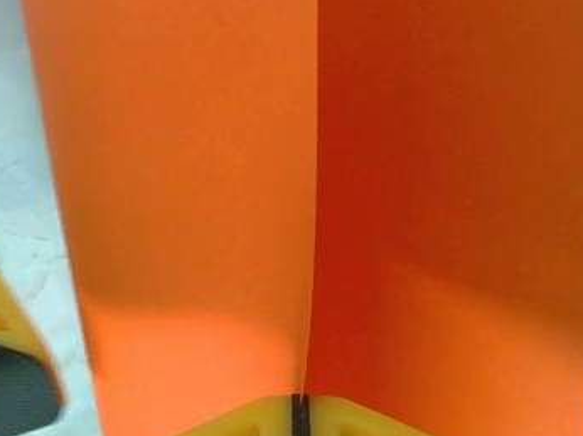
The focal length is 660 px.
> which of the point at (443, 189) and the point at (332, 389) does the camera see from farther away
The farther one is the point at (332, 389).
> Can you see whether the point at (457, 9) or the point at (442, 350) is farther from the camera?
The point at (442, 350), it's more distant.
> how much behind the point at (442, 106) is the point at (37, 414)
Roughly 0.022 m.
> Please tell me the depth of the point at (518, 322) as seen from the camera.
It's about 0.104 m away.
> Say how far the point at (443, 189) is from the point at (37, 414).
Roughly 0.084 m in a straight line.
